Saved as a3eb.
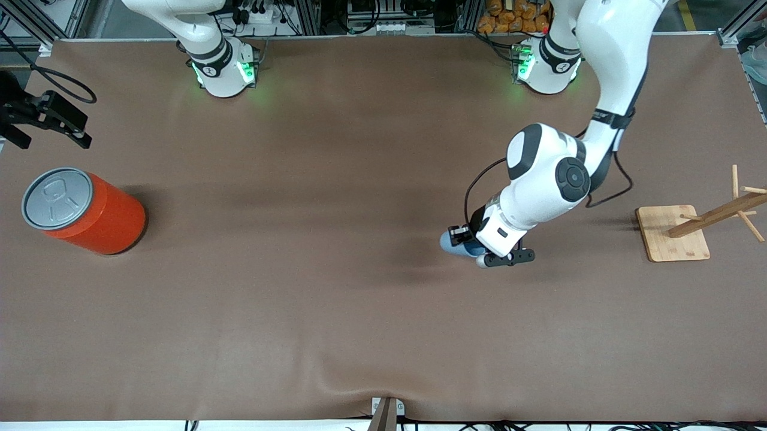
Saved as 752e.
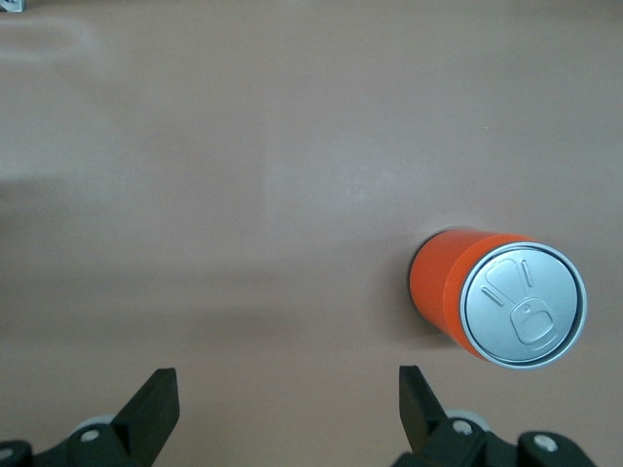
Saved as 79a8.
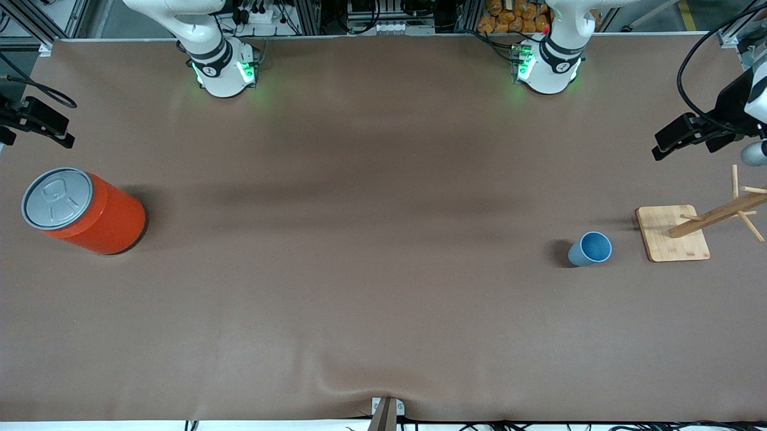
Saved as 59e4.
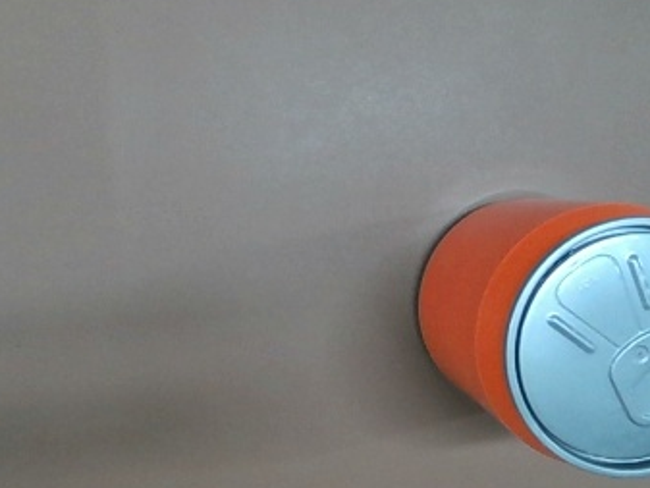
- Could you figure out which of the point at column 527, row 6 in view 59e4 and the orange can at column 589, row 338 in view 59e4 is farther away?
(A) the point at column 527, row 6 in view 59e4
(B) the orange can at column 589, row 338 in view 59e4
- A
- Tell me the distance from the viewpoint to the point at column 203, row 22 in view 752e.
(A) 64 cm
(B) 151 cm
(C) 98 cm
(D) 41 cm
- A
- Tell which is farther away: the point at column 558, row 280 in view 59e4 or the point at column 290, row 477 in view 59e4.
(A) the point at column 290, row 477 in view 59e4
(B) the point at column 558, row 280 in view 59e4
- A
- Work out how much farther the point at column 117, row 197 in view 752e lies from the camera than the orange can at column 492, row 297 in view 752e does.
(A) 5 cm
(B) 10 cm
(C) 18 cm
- C
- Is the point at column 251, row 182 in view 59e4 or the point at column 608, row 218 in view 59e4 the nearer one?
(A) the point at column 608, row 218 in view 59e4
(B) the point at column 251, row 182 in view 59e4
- A
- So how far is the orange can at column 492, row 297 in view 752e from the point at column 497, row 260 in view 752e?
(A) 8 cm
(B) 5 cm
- B
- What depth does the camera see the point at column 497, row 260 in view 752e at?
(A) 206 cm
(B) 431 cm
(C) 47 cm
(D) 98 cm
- C
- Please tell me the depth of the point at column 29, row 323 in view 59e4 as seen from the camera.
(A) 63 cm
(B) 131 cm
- A
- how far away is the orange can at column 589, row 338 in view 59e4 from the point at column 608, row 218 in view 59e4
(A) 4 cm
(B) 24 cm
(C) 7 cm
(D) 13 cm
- C
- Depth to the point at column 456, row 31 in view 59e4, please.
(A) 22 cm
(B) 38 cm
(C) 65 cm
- C
